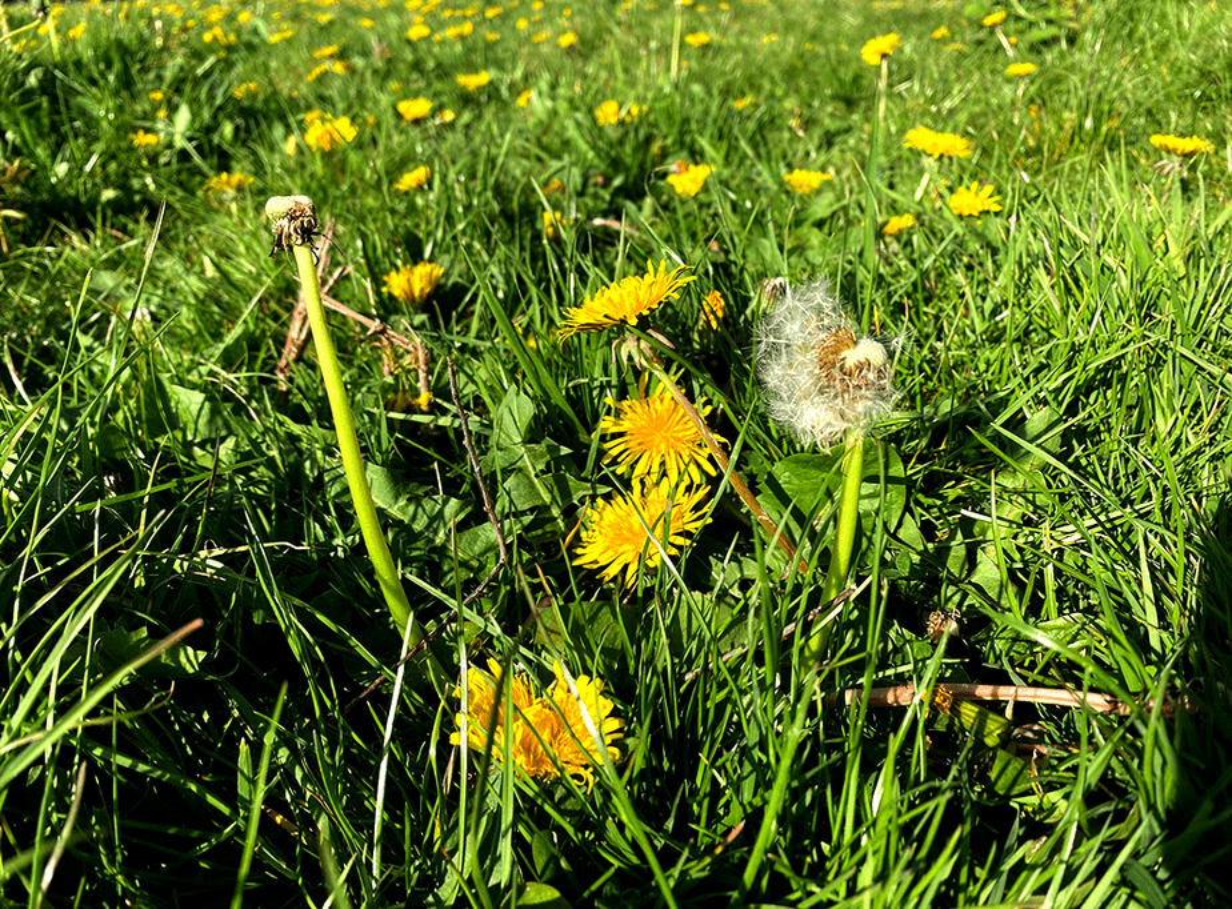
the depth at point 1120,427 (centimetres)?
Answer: 39.2 centimetres.
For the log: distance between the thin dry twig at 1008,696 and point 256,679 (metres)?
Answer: 0.215 metres.
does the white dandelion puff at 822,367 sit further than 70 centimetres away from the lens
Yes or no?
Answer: No.
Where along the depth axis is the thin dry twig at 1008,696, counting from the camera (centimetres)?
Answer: 31.8 centimetres.
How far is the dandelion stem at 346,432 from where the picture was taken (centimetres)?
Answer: 27.2 centimetres.
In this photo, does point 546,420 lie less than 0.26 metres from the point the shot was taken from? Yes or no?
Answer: No.
